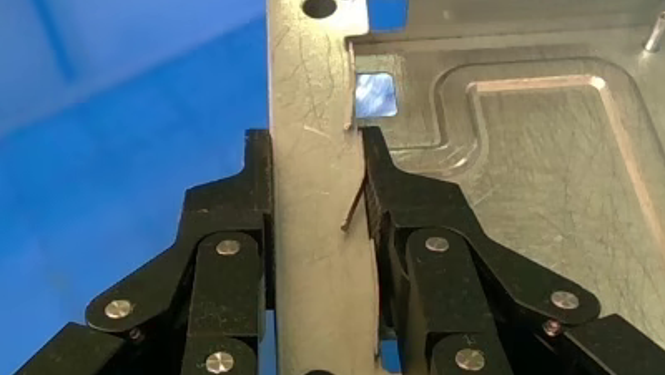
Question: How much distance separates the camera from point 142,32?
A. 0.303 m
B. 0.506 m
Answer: A

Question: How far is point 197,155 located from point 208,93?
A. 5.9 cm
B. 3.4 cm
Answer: B

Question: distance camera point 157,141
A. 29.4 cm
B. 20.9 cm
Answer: A

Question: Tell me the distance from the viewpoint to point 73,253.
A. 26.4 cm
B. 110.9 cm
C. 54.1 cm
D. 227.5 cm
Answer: A

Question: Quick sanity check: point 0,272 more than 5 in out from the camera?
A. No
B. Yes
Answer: B

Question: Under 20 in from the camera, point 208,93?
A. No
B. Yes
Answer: B

